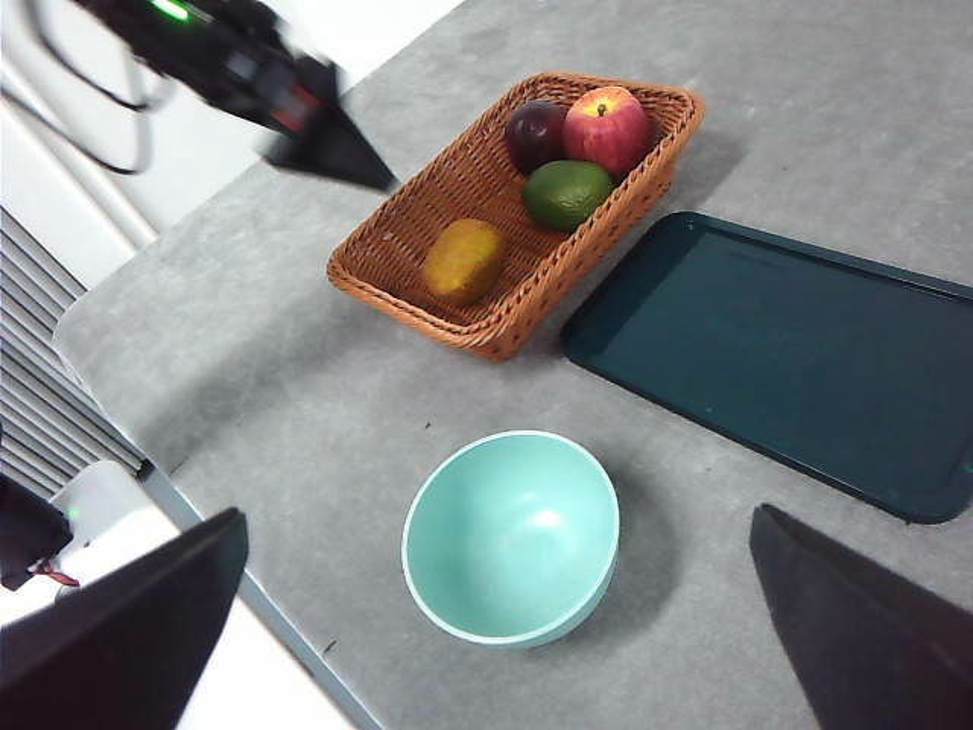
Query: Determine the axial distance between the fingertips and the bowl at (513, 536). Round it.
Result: 24 cm
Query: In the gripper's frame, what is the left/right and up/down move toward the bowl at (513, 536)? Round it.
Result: right by 1 cm, down by 17 cm
